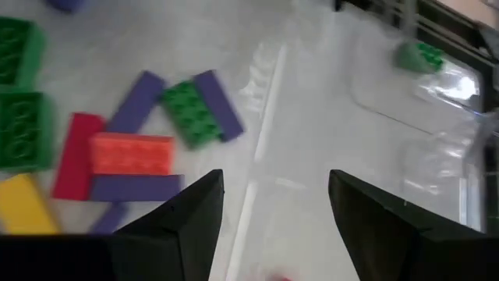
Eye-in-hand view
How much is the width of the coral three-stud brick at column 127, row 154?
It's about 3.5 centimetres across.

What's the z-distance of the long purple bar at column 117, row 187 from the camera?
I'd say 21.9 centimetres.

the depth at the yellow block at column 26, row 218?
I'd estimate 19.6 centimetres.

